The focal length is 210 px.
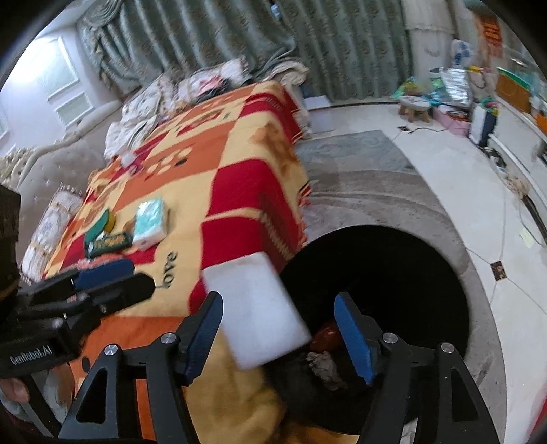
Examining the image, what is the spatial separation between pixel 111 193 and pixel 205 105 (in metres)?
0.595

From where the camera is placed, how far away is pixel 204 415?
12.5 centimetres

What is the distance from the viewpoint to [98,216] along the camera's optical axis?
44.6 cm

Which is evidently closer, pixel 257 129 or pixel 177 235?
pixel 177 235

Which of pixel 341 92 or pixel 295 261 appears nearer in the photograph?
pixel 295 261

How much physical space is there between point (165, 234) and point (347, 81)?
2.079 m

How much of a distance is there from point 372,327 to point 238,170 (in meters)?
0.296

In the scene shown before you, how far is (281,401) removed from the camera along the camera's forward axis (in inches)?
5.76

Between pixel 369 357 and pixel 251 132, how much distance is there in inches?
17.53

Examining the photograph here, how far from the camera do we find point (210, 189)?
0.998 feet

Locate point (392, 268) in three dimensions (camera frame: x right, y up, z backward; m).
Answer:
(0.134, -0.030, -0.214)

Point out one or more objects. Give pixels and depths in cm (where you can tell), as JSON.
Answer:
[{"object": "black trash bin", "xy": [393, 260], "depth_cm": 20.8}, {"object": "white foam block", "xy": [256, 307]}]

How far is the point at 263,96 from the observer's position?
0.586 m

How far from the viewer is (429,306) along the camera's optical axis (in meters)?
0.179

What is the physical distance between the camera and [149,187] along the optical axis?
1.308 feet

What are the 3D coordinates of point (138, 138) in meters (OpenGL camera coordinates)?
(-1.084, 0.833, -1.265)

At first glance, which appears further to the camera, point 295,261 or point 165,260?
point 165,260

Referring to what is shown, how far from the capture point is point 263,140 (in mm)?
374
